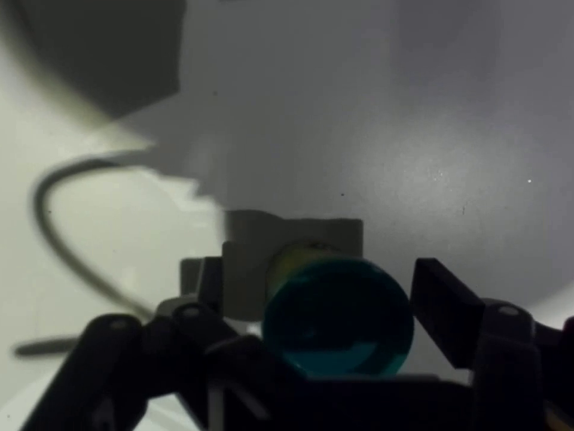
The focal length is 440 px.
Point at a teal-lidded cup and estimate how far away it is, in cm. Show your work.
Location: (338, 317)
Edges: (265, 305), (412, 319)
Size in the image = √((412 - 265)² + (319 - 305)²) = 148 px
Real size ≈ 5.1 cm
Distance from the camera = focal length · real size / size in the image = 440 · 5.1 / 148 = 15.2 cm
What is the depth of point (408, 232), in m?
0.20
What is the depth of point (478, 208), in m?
0.20
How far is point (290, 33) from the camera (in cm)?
17.8
